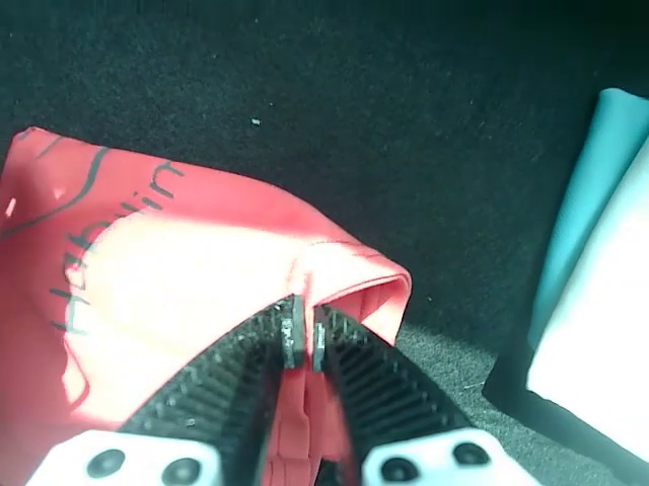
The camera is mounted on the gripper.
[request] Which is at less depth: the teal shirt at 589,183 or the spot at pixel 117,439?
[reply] The spot at pixel 117,439 is in front.
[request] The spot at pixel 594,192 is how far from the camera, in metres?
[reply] The camera is 0.199 metres from the spot at pixel 594,192.
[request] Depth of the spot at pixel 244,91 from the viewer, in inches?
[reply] The spot at pixel 244,91 sits about 8.3 inches away.
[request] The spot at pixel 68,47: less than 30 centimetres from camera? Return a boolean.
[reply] True
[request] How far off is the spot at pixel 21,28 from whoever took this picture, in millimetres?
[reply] Looks like 205 millimetres.
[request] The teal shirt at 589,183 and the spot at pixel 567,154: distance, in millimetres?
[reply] Close to 23 millimetres.
